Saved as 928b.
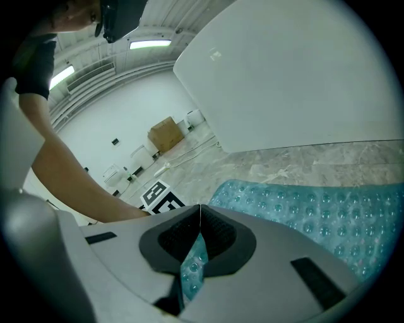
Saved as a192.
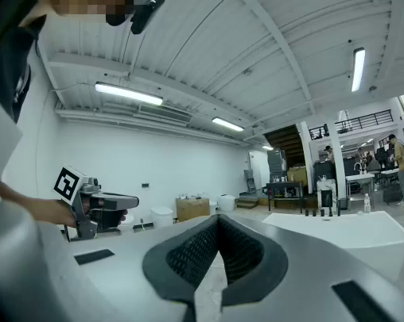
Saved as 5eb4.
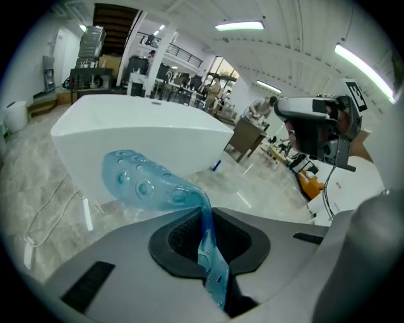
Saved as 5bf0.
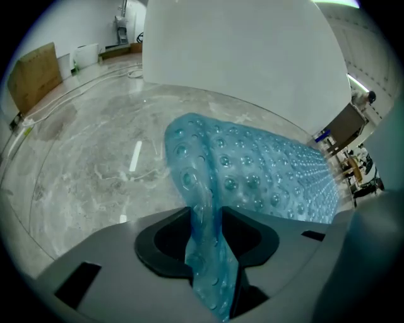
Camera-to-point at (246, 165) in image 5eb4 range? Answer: 2.02 meters
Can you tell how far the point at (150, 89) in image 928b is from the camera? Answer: 2.57 meters
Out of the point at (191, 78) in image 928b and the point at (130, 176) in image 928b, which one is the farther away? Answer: The point at (130, 176) in image 928b
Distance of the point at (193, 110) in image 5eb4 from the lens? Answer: 1.17 meters
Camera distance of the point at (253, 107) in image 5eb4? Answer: 2.11 meters
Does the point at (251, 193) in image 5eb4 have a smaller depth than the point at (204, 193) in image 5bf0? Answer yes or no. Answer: No
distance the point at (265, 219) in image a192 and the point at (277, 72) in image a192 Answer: 2.48 meters
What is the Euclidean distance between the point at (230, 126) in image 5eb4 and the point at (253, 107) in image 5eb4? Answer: 3.29 meters
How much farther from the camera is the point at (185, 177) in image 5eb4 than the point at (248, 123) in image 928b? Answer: 0.68 meters
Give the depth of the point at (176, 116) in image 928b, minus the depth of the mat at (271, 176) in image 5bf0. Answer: 3.00 meters
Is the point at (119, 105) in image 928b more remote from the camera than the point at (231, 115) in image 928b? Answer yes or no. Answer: Yes
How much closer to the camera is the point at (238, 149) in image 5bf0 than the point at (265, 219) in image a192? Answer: 1.19 meters
